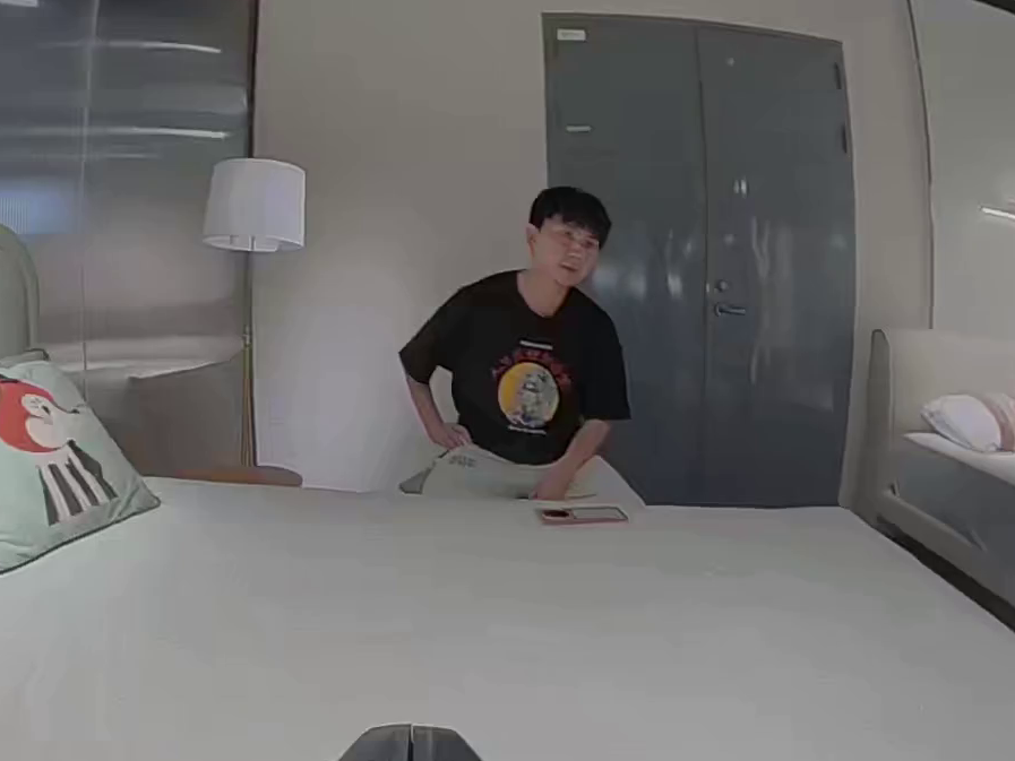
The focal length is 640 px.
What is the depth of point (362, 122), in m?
2.673
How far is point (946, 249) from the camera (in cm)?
231.1
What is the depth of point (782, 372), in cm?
261.2
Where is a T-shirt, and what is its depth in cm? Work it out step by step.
Position in the image: (531, 375)
Endpoints: (466, 428), (595, 302)
Apparent size = sqrt((595 - 466)^2 + (428 - 302)^2) = 180 px
Real size: about 46.7 cm
Depth = focal length * real size / apparent size = 640 * 46.7 / 180 = 166.0 cm
